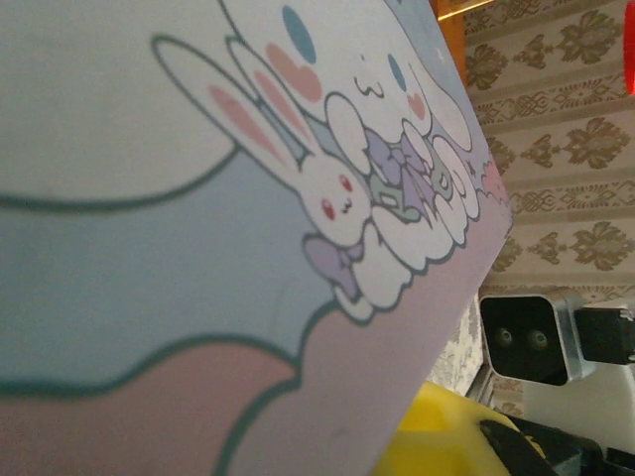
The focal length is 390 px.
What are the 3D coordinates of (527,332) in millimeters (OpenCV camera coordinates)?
(99, 45, 183)

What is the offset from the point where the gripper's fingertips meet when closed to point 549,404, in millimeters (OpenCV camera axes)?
(107, 45, 89)

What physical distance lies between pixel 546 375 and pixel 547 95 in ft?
1.66

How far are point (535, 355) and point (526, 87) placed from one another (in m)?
0.51

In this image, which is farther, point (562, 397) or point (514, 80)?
point (514, 80)

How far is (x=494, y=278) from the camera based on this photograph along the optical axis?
1.983 feet

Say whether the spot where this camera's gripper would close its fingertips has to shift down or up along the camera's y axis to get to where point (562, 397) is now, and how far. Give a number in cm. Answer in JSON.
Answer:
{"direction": "down", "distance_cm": 4.0}

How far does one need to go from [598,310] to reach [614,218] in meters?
0.45

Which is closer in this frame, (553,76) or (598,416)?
(598,416)

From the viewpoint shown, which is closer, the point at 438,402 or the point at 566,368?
the point at 438,402

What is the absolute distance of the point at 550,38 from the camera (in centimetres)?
53.7

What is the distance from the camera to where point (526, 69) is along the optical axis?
556mm

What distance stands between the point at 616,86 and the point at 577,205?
15.9 centimetres

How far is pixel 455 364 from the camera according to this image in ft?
1.48

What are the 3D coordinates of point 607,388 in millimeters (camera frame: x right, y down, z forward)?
(125, 65, 166)

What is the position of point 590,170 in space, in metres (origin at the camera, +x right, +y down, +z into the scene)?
(0.370, -0.094, 0.524)

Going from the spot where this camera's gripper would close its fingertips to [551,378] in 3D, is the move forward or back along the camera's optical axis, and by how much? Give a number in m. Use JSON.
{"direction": "forward", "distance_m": 0.080}

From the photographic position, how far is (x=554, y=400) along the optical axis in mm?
181

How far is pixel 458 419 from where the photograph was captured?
66mm

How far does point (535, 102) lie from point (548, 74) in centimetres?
3.9

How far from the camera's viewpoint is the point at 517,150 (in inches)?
22.54

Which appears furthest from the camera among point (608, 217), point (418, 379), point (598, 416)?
point (608, 217)

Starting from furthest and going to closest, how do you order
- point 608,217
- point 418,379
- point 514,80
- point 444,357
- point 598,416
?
1. point 514,80
2. point 608,217
3. point 444,357
4. point 598,416
5. point 418,379

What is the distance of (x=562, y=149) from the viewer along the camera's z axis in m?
0.54

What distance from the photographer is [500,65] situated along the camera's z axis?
1.886 ft

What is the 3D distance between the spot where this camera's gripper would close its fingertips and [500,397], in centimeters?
63.8
